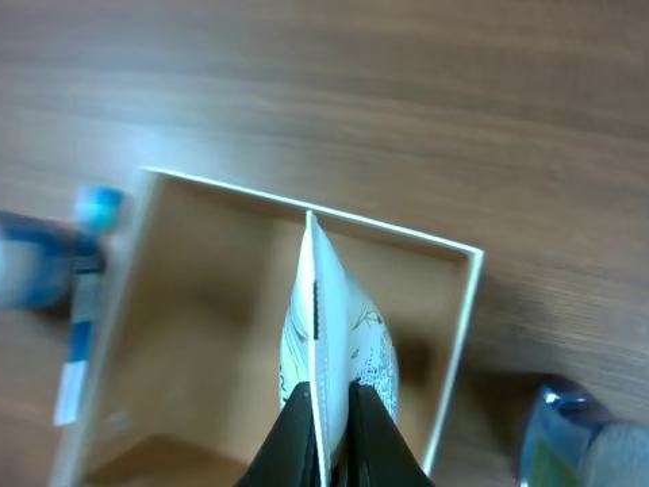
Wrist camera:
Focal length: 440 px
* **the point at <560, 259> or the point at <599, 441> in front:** the point at <599, 441>
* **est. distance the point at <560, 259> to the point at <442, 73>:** 159 mm
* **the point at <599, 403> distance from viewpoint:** 278 mm
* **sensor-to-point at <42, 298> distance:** 338 mm
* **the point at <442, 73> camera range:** 321 mm
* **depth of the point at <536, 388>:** 292 mm
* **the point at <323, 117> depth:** 334 mm
